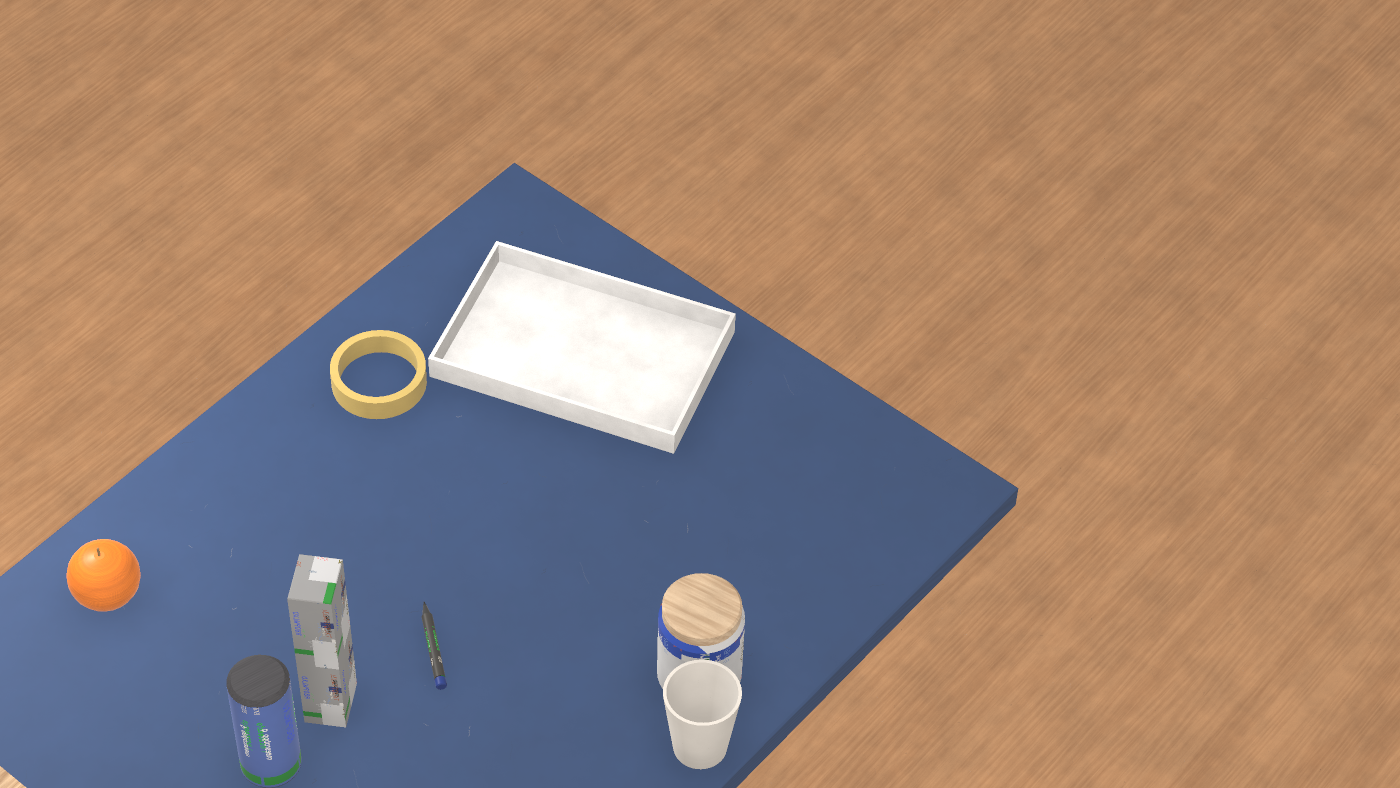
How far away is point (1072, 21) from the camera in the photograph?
433.5cm

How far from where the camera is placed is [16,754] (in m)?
2.65

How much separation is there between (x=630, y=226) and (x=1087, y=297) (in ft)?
2.02

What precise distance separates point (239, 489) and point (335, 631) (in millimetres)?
321

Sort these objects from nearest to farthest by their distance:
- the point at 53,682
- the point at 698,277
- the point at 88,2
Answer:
the point at 53,682, the point at 698,277, the point at 88,2

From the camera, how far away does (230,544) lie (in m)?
2.80

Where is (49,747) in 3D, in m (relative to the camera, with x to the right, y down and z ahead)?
(-0.569, 0.309, 2.653)

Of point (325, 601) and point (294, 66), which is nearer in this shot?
point (325, 601)

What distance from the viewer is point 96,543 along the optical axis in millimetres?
2724

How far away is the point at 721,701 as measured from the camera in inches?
104.27

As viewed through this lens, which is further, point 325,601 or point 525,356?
point 525,356

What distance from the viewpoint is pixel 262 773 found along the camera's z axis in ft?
8.56

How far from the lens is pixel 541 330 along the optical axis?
296.7 centimetres

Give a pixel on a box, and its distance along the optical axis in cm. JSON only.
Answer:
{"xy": [322, 640], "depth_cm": 257.2}

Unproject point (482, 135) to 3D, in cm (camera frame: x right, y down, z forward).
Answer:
(-29.9, -35.5, 416.4)

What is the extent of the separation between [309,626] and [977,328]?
1.59 meters

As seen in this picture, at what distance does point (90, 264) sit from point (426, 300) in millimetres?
1140

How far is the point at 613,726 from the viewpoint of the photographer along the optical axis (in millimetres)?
2681
